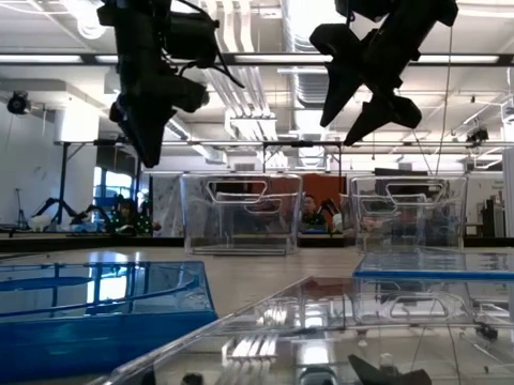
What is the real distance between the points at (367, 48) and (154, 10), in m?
0.304
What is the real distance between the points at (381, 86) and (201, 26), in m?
0.273
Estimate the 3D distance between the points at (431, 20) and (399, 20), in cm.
4.1
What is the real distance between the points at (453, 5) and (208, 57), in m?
0.343
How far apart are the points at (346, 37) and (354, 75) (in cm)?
4.3
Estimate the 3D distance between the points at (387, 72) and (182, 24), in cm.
29.4
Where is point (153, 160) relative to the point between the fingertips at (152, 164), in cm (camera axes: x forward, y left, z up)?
-1.3, -0.7, 0.3
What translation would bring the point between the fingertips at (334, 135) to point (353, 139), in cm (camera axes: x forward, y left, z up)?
0.8, -2.6, -0.4
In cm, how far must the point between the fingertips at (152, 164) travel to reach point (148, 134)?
4.5
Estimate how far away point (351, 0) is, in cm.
45.6
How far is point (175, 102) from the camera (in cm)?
52.9
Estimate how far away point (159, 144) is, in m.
0.476
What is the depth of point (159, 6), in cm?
48.4
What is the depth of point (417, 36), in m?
0.431
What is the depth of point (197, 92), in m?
0.514
